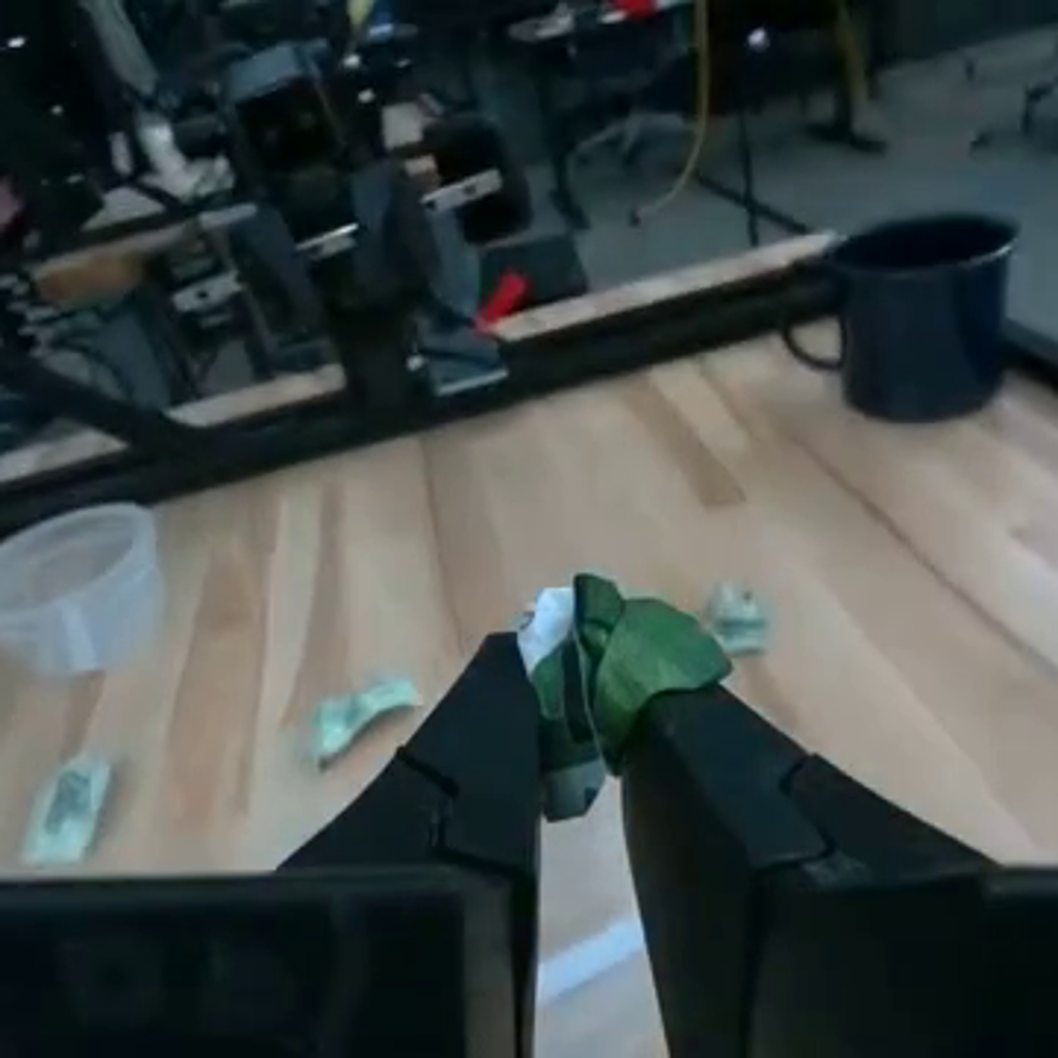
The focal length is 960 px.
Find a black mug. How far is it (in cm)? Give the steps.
Location: (918, 268)
Endpoints: (890, 418), (903, 221)
Size in the image = √((903 - 890)² + (418 - 221)²) = 197 px
Real size ≈ 11.3 cm
Depth = focal length · real size / size in the image = 960 · 11.3 / 197 = 55.1 cm
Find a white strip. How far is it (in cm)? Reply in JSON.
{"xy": [592, 956], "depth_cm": 30.0}
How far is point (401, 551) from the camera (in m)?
0.537
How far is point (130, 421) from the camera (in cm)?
64.7
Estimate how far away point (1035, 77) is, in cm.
393.0
